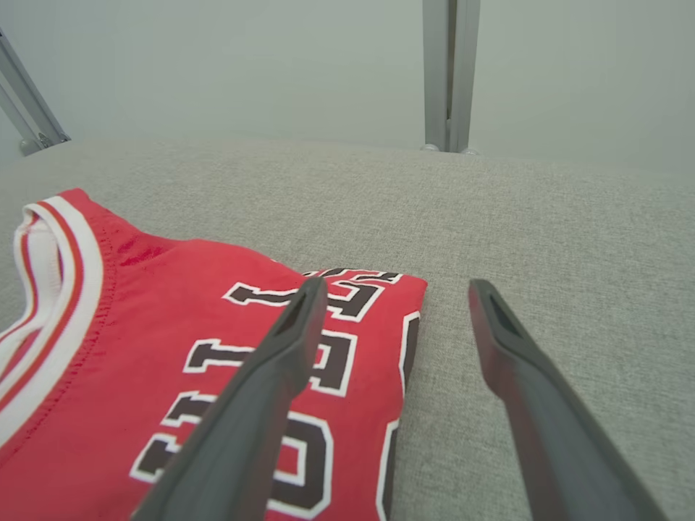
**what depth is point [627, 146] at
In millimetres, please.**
approx. 495 millimetres

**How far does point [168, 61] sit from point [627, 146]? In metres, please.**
approx. 0.828 metres

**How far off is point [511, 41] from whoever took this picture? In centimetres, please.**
approx. 47.6 centimetres

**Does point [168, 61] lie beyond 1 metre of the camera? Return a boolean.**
false

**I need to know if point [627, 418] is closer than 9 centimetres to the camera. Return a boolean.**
false

